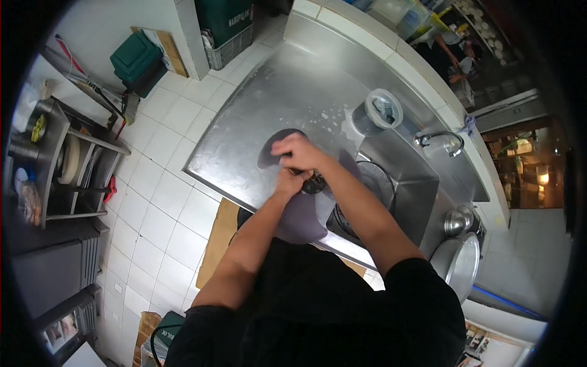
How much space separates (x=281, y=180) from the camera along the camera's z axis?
511mm

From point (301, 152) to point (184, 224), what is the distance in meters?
1.125

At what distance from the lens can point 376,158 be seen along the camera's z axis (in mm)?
1027

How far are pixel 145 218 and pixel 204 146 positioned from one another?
1053 millimetres

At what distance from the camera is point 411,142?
2.354 feet

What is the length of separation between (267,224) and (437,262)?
2.805 feet

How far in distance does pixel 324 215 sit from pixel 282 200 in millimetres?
189

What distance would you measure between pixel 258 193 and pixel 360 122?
45.5 centimetres

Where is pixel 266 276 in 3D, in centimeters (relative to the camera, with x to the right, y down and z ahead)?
(-28.7, 98.2, 209.1)

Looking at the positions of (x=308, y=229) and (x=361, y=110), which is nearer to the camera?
(x=308, y=229)

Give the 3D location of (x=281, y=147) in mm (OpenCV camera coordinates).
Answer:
(-24, -128, 513)

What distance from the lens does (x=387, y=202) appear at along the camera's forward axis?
1.026 m

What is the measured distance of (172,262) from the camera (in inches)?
45.43

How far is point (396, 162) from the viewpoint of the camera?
960 millimetres

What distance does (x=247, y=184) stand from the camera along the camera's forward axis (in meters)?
0.561

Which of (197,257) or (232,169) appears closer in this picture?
(232,169)

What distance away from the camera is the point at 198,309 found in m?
0.217

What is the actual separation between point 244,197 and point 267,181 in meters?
0.085

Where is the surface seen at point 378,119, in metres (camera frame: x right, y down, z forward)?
(0.289, -0.245, 0.532)

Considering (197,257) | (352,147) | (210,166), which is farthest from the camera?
(197,257)

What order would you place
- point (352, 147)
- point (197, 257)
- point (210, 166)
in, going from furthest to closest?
1. point (197, 257)
2. point (352, 147)
3. point (210, 166)

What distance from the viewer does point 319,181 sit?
57.9 cm

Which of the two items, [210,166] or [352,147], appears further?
[352,147]
